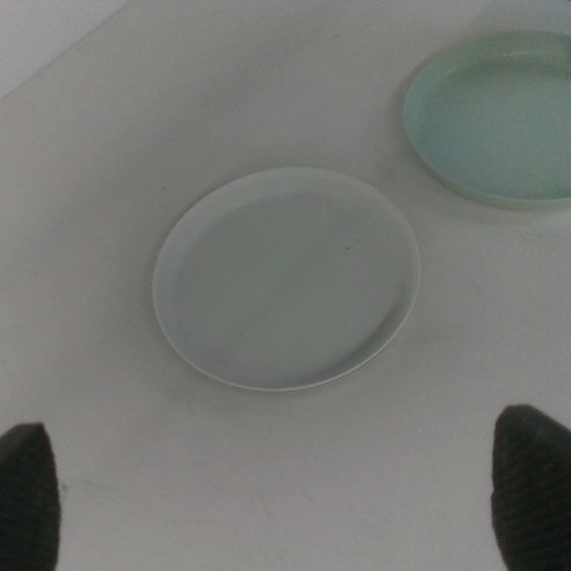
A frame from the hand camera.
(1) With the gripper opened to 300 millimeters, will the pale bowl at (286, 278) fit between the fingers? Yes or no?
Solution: Yes
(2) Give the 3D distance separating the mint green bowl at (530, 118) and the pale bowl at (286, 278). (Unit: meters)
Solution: 0.246 meters
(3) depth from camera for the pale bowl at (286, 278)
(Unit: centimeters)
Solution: 52.8 centimeters
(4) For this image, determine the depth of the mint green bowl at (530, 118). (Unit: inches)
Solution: 23.1 inches
